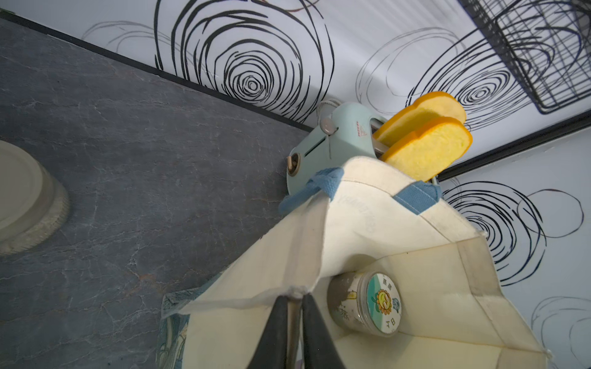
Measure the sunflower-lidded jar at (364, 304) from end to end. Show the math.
True span ~ 10.8 cm
Endpoints: (327, 304), (400, 304)
Span in pixels = 400 - 327 = 73 px
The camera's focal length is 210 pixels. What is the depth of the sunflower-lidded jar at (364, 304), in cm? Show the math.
Distance = focal length * true span / span in pixels = 210 * 10.8 / 73 = 31.1 cm
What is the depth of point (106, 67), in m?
0.30
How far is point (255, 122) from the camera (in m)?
0.41
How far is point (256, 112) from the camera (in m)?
0.41
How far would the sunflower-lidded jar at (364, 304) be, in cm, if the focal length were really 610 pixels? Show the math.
Distance = focal length * true span / span in pixels = 610 * 10.8 / 73 = 90.2 cm
